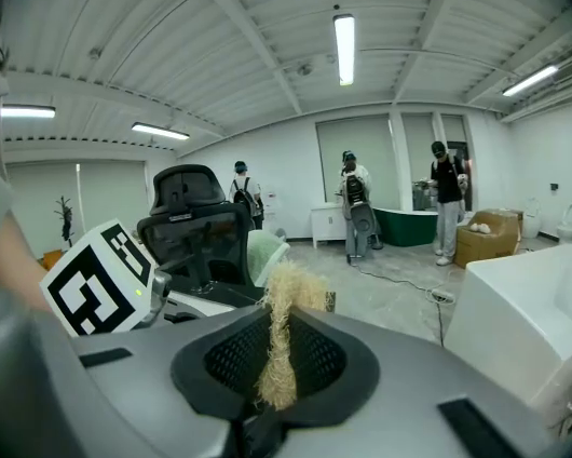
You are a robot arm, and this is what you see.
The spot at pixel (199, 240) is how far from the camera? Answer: Approximately 46.5 cm.
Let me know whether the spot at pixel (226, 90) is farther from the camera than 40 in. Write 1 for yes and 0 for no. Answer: 1
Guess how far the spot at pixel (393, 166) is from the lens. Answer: The spot at pixel (393, 166) sits about 304.4 cm away.
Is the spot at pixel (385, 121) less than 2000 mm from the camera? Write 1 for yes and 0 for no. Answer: 0
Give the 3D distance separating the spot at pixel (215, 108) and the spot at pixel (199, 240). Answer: Somewhere around 341.6 cm.
